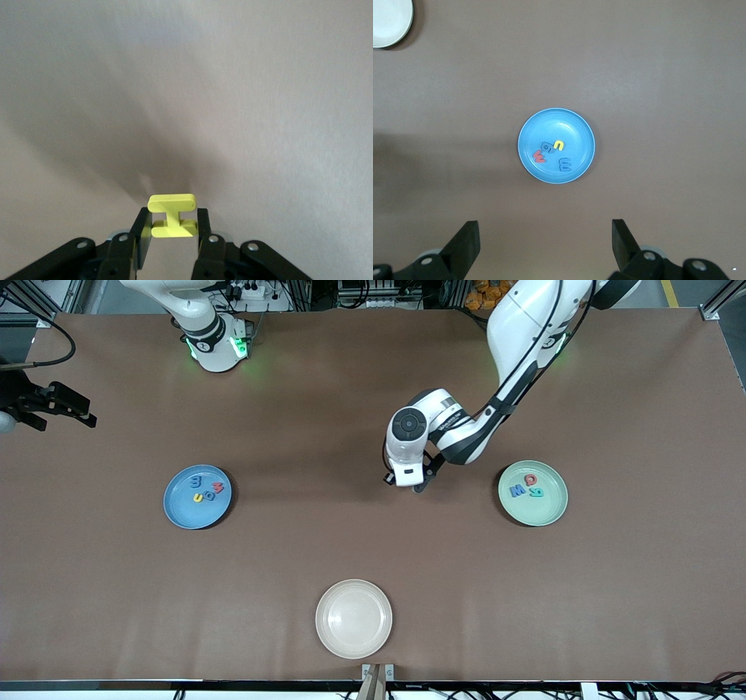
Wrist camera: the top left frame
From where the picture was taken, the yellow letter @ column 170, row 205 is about 5.5 inches away.
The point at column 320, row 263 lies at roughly 7.0 inches from the camera.
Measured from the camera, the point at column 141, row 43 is 6.2 inches away.
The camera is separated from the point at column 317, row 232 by 6.8 inches.
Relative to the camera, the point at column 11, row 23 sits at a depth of 6.5 inches.
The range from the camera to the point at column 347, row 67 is 5.8 inches.
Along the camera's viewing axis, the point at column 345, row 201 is 6.5 inches out.
